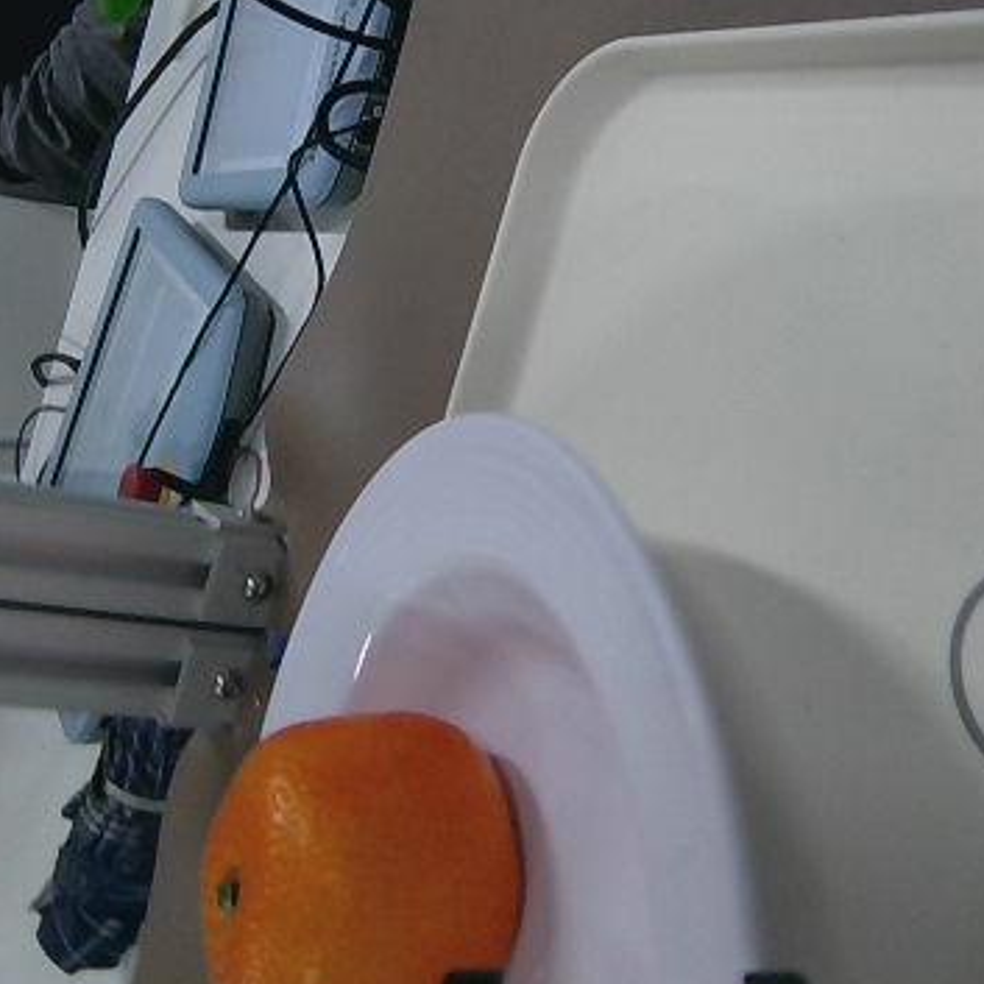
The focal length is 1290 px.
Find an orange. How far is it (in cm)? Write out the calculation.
Location: (358, 865)
Edge pixels: (204, 864), (519, 864)
Span in pixels = 519 - 204 = 315 px
Real span ≈ 6.0 cm
Distance from the camera = focal length * real span / span in pixels = 1290 * 6.0 / 315 = 24.6 cm
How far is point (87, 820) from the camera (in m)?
0.665
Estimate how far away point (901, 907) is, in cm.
21.1
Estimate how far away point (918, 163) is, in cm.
24.3
